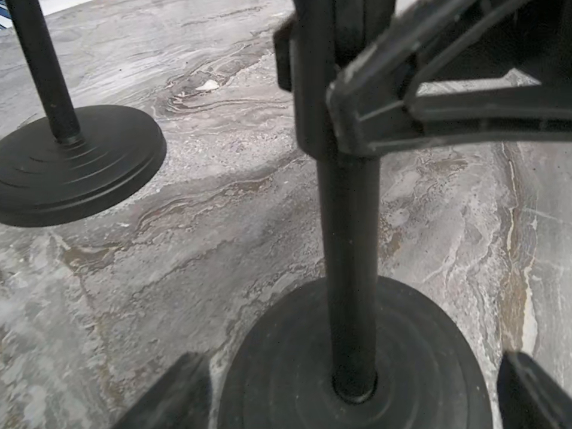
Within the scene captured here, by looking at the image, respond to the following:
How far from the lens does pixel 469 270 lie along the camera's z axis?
0.22 metres

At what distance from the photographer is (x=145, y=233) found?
10.37 inches

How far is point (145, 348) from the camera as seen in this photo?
0.695 feet

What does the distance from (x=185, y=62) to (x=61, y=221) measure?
0.22m

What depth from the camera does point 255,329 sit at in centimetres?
20.2

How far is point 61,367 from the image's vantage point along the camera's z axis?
0.692ft

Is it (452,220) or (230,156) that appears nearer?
(452,220)

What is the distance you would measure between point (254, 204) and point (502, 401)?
0.20 m

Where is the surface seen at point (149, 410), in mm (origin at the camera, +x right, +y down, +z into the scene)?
(-24, 33, 86)

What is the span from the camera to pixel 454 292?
0.21m

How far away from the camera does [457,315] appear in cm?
20.3

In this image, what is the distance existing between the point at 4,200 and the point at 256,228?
5.90 inches

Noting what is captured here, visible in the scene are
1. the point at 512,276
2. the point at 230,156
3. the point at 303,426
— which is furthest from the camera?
the point at 230,156

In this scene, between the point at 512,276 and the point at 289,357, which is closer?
the point at 289,357

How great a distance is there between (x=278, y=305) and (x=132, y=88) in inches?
10.90

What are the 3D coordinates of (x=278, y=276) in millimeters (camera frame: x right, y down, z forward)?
(-2, 30, 232)

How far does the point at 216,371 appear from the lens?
7.85 inches
